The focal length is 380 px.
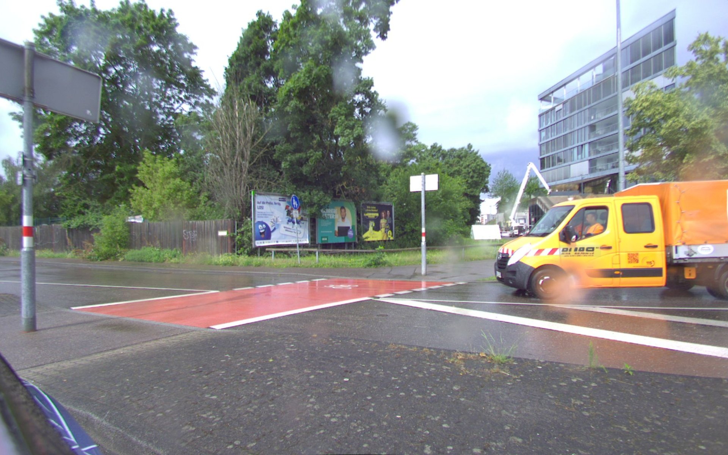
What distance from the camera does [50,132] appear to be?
2705 centimetres

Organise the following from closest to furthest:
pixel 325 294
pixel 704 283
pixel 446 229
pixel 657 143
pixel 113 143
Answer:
pixel 704 283 → pixel 657 143 → pixel 325 294 → pixel 446 229 → pixel 113 143

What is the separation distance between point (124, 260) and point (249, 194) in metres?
7.58

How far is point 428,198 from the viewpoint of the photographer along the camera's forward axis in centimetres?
2763

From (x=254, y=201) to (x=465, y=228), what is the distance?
16277mm

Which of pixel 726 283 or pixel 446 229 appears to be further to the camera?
pixel 446 229

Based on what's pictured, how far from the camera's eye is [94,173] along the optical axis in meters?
33.9

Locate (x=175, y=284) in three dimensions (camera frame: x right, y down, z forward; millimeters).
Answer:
(-9237, 2844, 19145)

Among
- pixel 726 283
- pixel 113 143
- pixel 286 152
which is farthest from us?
pixel 113 143

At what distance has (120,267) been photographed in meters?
17.6

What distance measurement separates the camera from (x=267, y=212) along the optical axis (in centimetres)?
1889

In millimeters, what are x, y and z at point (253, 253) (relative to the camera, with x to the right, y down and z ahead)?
(-5179, 1315, 18657)

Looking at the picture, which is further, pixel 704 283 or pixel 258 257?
pixel 258 257

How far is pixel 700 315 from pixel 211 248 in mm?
17677

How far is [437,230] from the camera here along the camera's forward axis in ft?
86.4

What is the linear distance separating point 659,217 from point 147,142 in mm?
37123

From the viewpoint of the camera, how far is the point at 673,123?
45.6 feet

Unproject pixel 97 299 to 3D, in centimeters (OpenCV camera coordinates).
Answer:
(-600, 163, 870)

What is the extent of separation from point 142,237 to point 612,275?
21359 millimetres

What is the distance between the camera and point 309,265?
1548 centimetres

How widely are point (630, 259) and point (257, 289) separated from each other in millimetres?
14902

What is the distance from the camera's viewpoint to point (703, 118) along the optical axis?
1245cm
